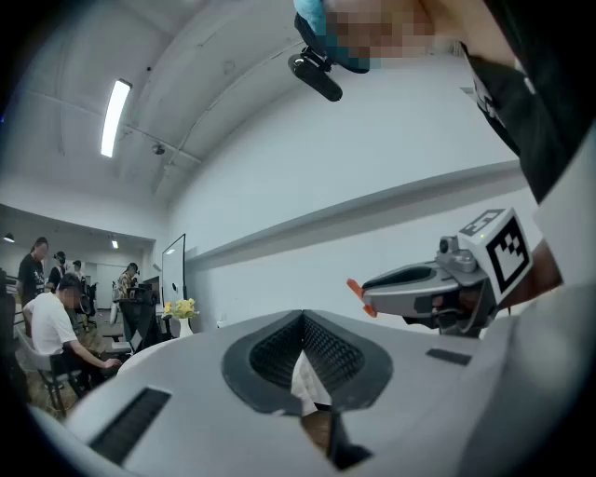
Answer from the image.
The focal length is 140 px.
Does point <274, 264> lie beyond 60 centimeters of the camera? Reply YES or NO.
YES
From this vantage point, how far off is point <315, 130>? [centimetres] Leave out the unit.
88
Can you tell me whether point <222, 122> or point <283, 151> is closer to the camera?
point <283, 151>
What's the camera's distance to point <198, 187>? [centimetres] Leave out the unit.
166
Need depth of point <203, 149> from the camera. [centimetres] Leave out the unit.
166
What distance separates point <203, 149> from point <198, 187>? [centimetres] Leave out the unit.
63
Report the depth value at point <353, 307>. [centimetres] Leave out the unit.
75
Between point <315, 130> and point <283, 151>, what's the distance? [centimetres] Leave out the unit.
29
